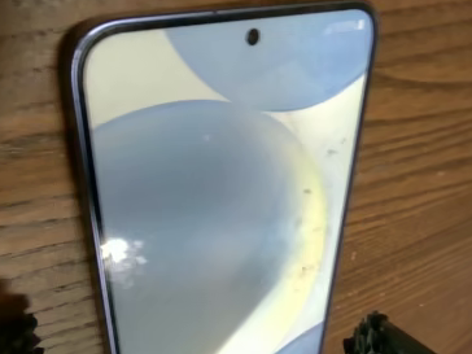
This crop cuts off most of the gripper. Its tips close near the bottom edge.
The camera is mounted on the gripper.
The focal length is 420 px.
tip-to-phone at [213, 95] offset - 0.3 in to the right / 2.0 in up / 0.6 in forward
